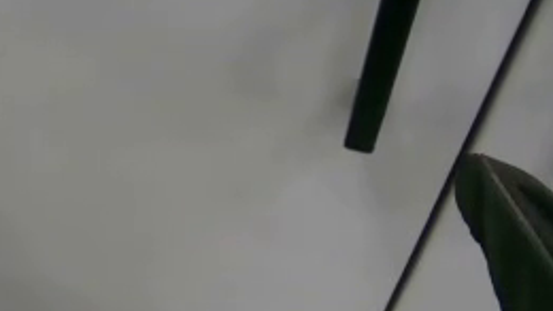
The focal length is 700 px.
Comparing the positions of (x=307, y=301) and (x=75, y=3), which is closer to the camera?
(x=75, y=3)

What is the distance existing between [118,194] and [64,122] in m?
0.050

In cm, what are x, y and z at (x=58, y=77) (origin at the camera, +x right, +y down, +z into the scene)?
(-9.9, -3.6, 30.6)

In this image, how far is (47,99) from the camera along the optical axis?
316mm

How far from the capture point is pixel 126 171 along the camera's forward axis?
34.1 cm

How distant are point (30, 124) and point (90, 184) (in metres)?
0.045

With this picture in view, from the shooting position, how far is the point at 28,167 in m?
0.356

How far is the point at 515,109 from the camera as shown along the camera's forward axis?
26.6 cm

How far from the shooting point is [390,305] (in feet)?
1.192

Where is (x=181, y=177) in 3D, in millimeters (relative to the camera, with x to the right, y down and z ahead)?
(-47, 11, 334)

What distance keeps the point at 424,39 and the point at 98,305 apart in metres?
0.281

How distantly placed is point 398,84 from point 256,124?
0.206 ft

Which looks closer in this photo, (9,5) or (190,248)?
(9,5)

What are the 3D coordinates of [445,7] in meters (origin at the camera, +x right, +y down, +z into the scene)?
(0.053, -0.048, 0.246)

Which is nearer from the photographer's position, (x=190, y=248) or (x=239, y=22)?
(x=239, y=22)

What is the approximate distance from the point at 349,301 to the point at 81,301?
0.594 ft

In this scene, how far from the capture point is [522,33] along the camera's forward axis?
247mm

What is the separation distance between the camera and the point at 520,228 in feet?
0.369

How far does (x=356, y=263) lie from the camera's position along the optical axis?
0.344 m

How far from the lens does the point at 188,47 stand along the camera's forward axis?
281mm

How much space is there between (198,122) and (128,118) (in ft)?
0.112
